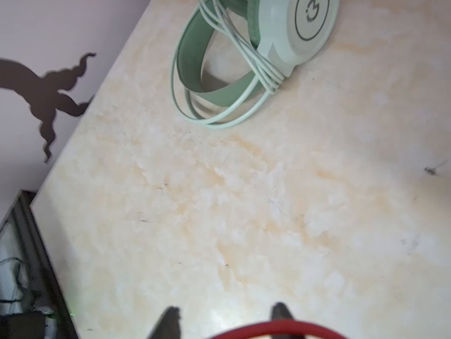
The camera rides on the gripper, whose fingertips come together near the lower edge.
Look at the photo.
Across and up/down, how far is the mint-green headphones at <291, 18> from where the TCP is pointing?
65 millimetres to the right / 90 millimetres up
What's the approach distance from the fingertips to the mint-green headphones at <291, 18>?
213 millimetres
